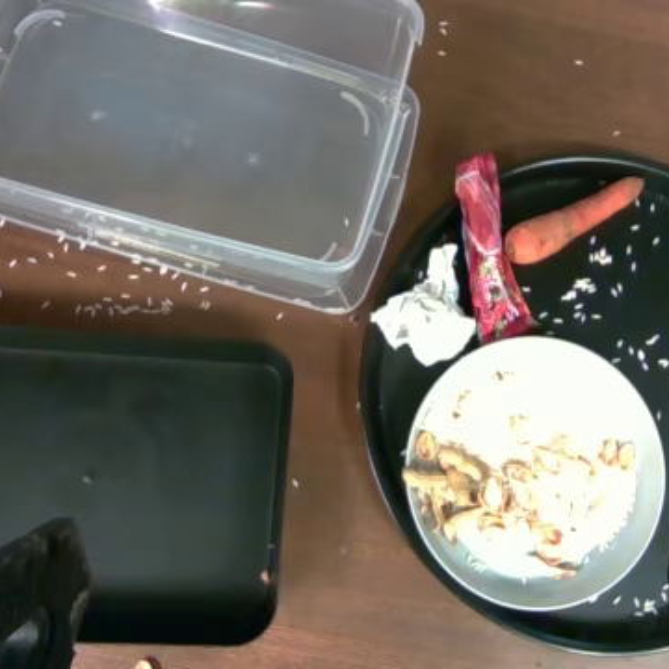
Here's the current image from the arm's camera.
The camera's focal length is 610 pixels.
If the arm reached for the image centre instead of the red crinkled wrapper, which way would it be off from the red crinkled wrapper, left or right?
Left

To reach the red crinkled wrapper from the image centre, should the gripper move towards or away from the image's right edge?
Towards

